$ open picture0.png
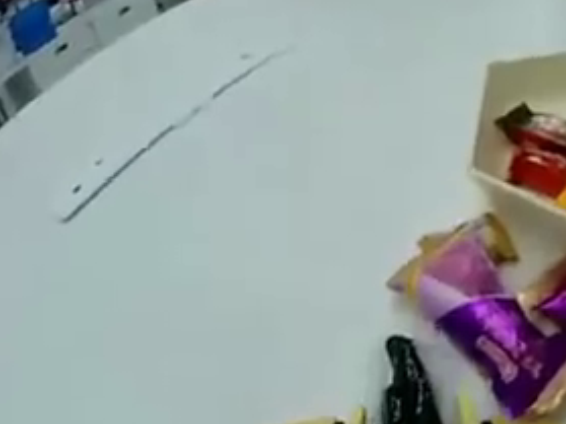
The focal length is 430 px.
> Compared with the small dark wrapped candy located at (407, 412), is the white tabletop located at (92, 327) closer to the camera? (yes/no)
no
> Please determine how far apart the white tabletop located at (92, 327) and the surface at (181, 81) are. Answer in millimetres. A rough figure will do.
323
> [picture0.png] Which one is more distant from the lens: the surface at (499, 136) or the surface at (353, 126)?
surface at (353, 126)
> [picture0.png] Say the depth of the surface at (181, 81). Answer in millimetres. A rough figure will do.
471
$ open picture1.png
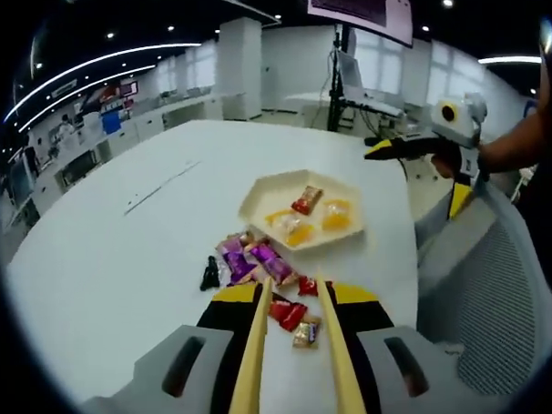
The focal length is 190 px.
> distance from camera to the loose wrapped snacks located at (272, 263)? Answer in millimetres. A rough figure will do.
240
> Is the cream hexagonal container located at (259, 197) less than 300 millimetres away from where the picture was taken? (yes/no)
no
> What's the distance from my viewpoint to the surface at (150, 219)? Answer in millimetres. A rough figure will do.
338
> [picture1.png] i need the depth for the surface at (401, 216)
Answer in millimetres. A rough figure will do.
326
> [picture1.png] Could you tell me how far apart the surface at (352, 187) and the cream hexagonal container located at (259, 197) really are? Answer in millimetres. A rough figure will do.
182
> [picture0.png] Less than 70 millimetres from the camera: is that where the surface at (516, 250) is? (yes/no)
no
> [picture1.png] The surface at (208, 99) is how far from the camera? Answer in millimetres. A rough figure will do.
2569
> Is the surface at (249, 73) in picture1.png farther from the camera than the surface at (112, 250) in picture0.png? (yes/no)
yes
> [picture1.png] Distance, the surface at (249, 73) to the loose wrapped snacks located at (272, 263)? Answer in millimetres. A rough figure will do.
4528
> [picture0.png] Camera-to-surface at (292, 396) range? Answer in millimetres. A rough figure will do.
157
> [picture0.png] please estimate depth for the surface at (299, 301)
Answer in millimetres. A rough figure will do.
191
